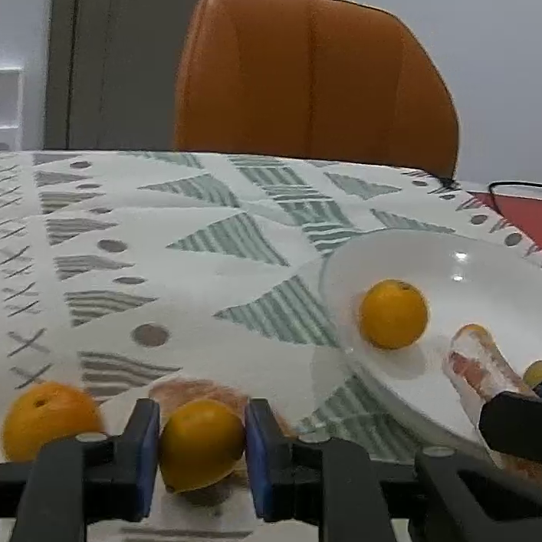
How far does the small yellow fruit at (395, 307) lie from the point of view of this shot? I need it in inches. 11.4 inches.
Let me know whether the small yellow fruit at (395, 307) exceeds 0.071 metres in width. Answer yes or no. No
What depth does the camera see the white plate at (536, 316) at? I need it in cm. Close to 32.9 centimetres.
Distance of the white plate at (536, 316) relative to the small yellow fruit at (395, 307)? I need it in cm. 12.4 centimetres or so.
